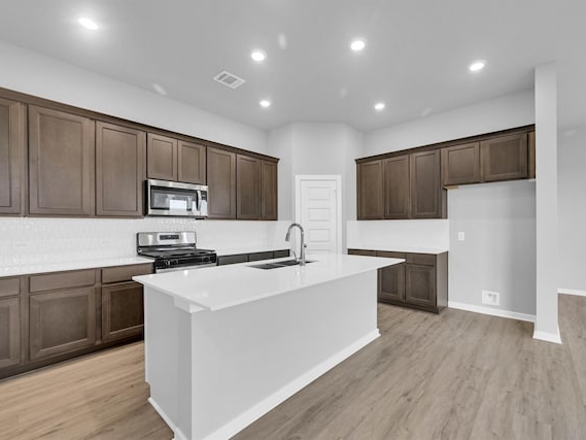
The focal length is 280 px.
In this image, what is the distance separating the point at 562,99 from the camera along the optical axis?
3877mm

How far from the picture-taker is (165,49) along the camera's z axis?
2.88m

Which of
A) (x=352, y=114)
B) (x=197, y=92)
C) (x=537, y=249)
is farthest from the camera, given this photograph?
(x=352, y=114)

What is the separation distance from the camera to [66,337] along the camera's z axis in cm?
266

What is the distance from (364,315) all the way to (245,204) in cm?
259

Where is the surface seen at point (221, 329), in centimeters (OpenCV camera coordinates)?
(-42, 65, 171)

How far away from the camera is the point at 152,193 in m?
3.50

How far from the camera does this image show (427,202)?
427 cm

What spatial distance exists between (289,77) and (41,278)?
10.6ft

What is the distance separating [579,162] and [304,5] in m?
5.56

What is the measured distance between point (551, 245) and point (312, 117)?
142 inches

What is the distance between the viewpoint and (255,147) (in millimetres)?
5213

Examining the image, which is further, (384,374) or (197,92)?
(197,92)

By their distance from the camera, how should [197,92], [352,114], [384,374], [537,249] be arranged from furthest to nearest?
[352,114], [197,92], [537,249], [384,374]

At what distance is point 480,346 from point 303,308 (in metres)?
2.08

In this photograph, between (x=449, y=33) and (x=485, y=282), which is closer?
(x=449, y=33)

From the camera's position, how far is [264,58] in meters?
3.02

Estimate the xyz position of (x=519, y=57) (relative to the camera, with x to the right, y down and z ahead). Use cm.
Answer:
(239, -171, 290)

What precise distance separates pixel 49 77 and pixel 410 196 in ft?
15.6

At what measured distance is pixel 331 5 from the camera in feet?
7.43

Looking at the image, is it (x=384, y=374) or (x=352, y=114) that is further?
(x=352, y=114)

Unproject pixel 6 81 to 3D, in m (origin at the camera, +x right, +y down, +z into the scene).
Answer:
(-2.74, -1.33, 2.79)

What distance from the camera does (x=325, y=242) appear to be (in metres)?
4.88
